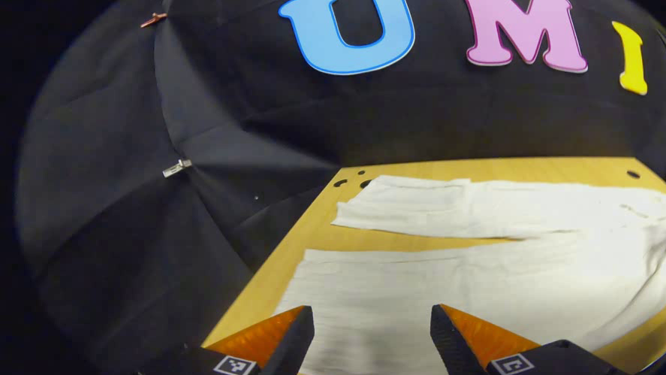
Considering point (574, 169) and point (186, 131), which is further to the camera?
point (186, 131)

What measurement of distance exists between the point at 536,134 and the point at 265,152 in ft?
2.724

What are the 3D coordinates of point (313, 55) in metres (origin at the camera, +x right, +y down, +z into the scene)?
(-0.064, -0.378, 0.522)

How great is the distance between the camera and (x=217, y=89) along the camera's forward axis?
2.143 ft

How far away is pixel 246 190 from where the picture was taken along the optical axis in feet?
2.595

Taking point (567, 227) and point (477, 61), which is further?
point (477, 61)

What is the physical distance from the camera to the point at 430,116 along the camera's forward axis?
56.9 cm

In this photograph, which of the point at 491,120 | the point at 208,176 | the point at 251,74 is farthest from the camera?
the point at 208,176

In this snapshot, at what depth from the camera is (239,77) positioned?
0.620 meters

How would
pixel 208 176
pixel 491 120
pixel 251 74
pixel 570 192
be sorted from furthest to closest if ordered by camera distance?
pixel 208 176 → pixel 251 74 → pixel 491 120 → pixel 570 192

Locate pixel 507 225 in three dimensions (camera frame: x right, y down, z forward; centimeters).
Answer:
(32.4, 7.6, 35.7)

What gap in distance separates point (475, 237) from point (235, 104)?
76.6cm

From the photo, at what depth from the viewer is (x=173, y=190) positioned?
661 millimetres

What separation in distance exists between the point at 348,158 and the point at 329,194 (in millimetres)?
159

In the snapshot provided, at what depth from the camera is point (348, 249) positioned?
0.441 metres

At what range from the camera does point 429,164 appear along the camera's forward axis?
69.1 centimetres

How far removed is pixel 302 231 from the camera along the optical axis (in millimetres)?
546

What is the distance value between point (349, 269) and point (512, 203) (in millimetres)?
378

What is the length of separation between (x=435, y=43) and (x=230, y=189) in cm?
76.9

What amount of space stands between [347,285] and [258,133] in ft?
1.974

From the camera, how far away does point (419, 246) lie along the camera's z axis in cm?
39.2

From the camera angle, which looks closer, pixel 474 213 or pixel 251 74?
pixel 474 213

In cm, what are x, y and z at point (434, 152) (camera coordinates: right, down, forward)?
(29.3, -12.2, 65.3)
